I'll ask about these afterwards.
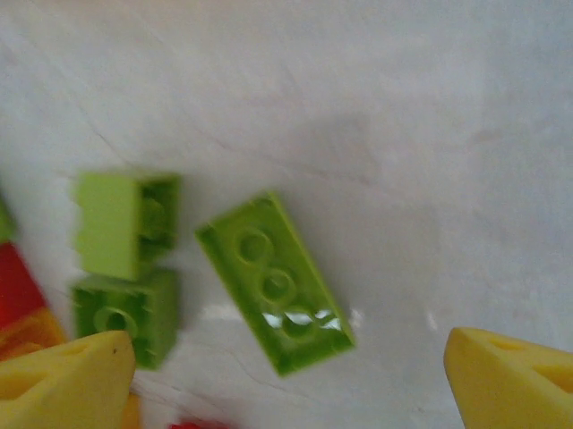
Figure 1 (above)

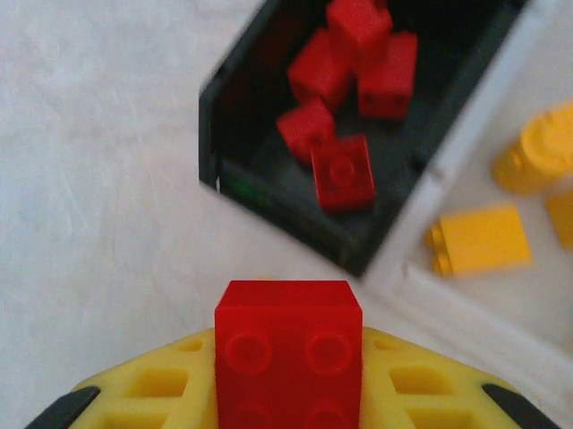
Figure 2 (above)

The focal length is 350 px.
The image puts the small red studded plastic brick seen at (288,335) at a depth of seven centimetres.
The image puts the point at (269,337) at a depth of seven centimetres.
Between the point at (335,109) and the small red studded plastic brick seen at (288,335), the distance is twenty-one centimetres.
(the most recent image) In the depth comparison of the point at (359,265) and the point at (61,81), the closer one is the point at (359,265).
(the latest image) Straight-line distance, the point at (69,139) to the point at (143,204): ten centimetres.
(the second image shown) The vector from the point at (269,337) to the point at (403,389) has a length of three centimetres.
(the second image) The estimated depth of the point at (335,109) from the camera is twenty-five centimetres.
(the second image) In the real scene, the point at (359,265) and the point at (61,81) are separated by thirty-one centimetres, point to point.
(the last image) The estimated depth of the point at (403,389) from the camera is seven centimetres.
